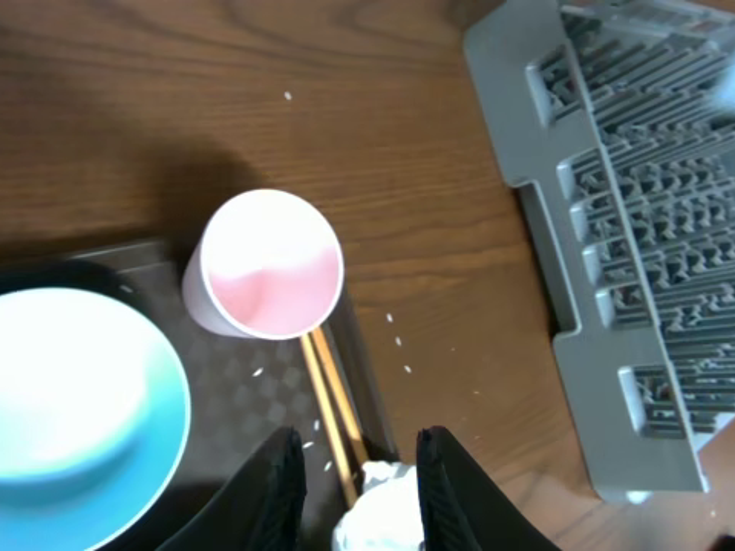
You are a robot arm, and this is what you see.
1. If the picture were gradually cropped from its left side, which of the pink cup seen at x=262, y=277 or the light-blue cup seen at x=11, y=472 would survive longer?
the pink cup
2. An arrow drawn on the photo from the pink cup seen at x=262, y=277 to the light-blue cup seen at x=11, y=472 points which way horizontally, left or right?
left
